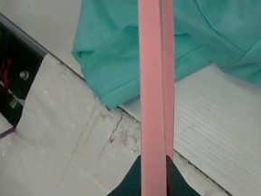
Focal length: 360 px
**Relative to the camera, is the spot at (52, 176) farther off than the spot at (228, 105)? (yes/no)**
Yes.

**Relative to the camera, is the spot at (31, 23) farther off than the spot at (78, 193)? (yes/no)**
Yes.

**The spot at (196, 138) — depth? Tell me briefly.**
Approximately 14.8 inches.

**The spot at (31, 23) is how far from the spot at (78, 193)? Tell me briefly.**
Best guess: 10.8 inches.

